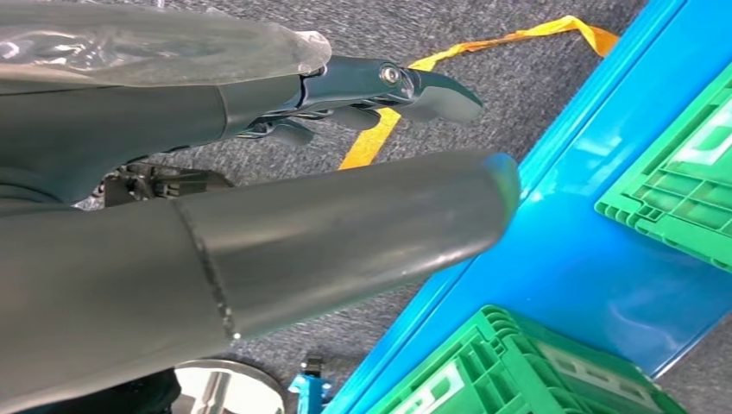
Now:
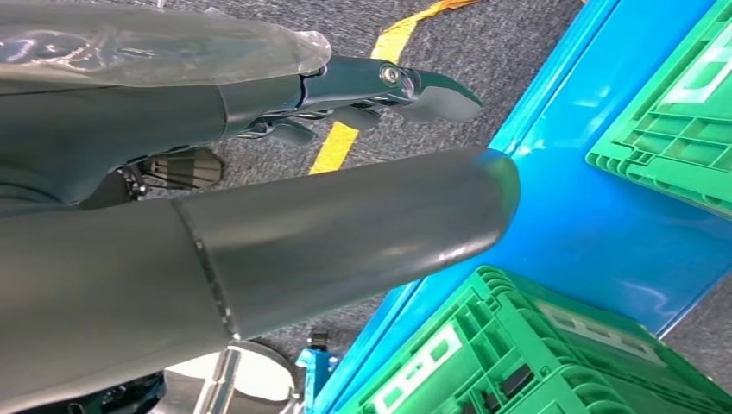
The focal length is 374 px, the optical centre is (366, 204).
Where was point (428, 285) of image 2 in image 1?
[433, 319]
